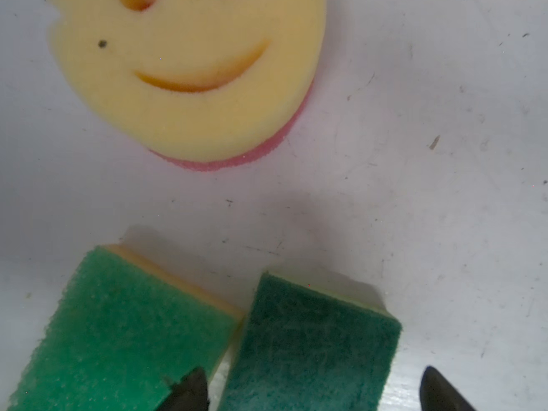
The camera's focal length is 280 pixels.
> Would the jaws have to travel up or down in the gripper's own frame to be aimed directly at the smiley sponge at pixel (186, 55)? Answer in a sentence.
In the gripper frame, the vertical direction toward the smiley sponge at pixel (186, 55) is up.
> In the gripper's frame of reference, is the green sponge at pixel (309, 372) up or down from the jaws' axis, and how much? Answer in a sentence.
For the arm to point straight at the green sponge at pixel (309, 372), its up/down shift in gripper coordinates is 27 mm down.
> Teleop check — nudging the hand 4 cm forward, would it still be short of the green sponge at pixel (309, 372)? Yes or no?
no
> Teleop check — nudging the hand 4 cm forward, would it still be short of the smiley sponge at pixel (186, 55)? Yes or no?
yes
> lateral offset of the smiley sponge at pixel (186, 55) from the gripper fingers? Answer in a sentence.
The lateral shift required before the jaws line up with the smiley sponge at pixel (186, 55) is 45 mm to the left.
